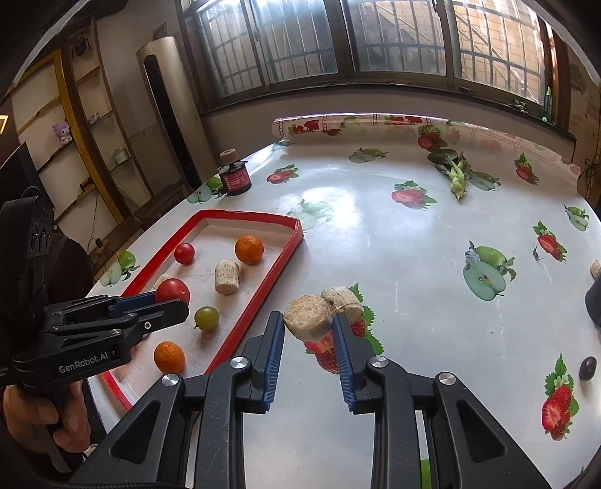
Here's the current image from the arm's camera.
closer one (pixel column 146, row 301, pixel column 366, row 213) = pixel column 146, row 301
lens-to-tablecloth at pixel column 394, row 256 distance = 10.2 inches
farthest of pixel column 138, row 177 and pixel column 285, row 343 = pixel column 138, row 177
deeper object, pixel column 317, row 392 vs pixel column 216, row 90 = pixel column 216, row 90
